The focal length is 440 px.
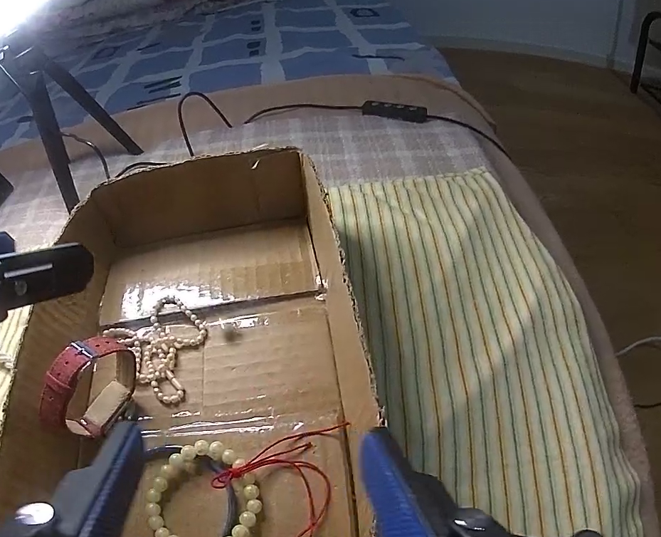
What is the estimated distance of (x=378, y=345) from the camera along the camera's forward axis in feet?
0.84

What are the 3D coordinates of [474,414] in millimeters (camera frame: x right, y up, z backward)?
(82, -77, -223)

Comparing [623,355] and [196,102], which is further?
[623,355]

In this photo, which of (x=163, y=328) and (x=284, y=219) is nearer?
(x=163, y=328)

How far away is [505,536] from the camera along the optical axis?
0.07 m

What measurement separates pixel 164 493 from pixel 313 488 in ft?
0.26

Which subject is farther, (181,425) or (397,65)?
(397,65)

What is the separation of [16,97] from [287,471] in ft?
3.33

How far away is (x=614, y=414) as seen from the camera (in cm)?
22.6

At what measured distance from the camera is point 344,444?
0.21 meters

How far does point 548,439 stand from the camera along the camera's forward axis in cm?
21.2

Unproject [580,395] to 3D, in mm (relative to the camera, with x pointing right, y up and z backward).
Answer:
(154, -70, -226)

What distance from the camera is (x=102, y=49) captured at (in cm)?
85.7

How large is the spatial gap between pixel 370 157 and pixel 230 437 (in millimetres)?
281

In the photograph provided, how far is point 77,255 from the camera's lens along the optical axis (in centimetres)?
14.3

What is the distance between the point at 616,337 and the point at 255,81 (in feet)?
2.36

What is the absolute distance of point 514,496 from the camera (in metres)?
0.19
